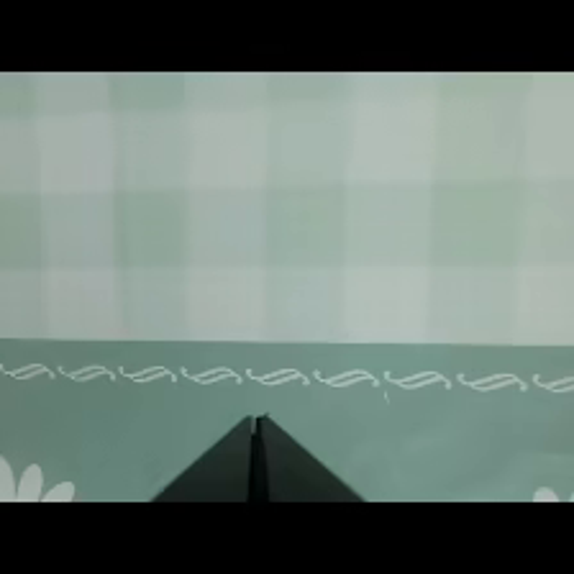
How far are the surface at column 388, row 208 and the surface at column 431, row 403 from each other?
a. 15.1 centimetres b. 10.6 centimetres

b

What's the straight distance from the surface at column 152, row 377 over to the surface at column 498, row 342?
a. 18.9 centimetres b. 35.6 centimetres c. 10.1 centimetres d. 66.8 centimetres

a

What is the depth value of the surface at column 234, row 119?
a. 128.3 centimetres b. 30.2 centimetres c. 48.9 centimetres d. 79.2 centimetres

b

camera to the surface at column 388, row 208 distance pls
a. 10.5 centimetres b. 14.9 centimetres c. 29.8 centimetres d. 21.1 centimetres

c

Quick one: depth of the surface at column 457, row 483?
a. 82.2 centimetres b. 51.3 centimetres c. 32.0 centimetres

c

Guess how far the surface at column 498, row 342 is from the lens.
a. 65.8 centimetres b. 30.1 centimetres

b

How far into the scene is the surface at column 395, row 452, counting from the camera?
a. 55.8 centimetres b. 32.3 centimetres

b

